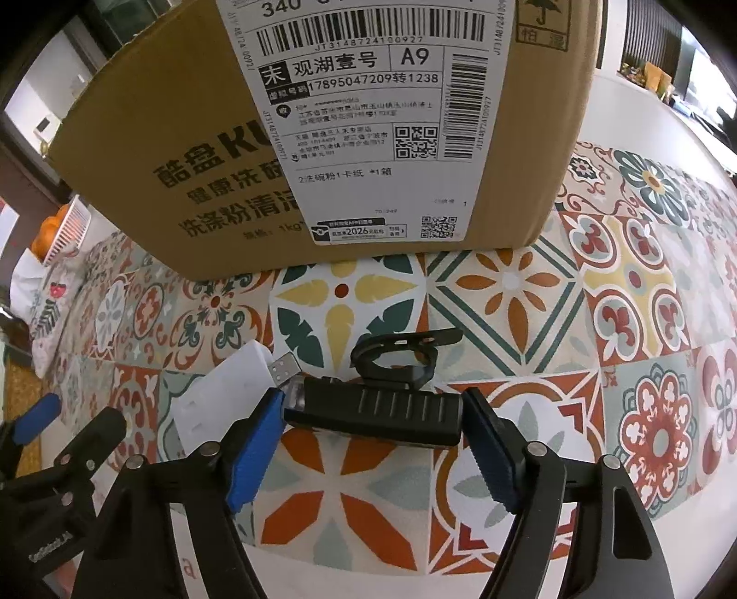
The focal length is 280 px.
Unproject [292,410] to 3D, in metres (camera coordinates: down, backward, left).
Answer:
(0.037, -0.107, 0.032)

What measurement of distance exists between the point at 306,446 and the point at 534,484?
0.10 m

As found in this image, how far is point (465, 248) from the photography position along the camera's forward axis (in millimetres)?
141

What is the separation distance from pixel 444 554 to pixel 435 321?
0.381 feet

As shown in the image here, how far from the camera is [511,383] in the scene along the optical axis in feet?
0.39

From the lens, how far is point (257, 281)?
0.17m

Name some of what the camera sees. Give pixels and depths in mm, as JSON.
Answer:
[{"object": "clip mount", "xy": [378, 410], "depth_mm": 104}, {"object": "white USB adapter", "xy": [221, 396], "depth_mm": 128}]

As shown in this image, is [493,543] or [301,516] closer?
[493,543]

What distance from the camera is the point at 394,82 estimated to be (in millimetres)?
60

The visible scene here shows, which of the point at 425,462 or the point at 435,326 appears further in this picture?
the point at 435,326

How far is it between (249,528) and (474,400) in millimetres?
138

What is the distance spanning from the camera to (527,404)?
0.11 m

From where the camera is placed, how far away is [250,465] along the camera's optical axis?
0.08 meters

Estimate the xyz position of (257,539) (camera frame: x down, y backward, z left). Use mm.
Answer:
(123, -112, 64)

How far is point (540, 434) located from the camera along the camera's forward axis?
0.350ft

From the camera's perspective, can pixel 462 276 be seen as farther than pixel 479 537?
Yes

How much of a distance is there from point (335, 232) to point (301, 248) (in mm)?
23

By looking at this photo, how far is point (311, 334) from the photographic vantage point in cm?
14.9
